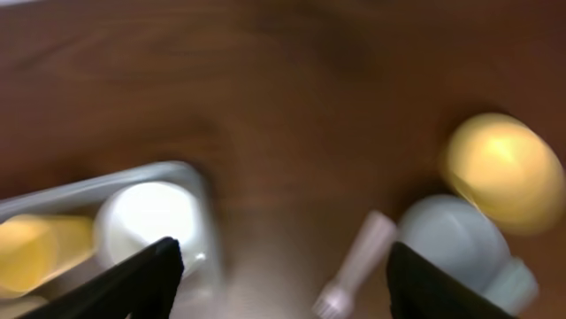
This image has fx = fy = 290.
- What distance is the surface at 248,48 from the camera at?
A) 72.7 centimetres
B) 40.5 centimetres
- B)
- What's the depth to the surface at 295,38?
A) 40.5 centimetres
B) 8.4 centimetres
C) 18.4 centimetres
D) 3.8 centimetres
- A)
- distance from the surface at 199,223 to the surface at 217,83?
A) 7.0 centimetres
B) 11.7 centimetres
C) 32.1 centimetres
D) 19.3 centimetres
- D)
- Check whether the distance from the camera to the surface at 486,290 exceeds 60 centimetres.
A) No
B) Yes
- A)
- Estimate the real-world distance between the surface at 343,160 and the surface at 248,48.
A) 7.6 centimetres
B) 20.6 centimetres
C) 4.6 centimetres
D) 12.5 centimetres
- B)
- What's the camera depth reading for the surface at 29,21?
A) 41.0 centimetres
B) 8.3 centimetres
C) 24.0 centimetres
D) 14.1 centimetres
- A)
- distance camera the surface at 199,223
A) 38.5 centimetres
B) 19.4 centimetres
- A)
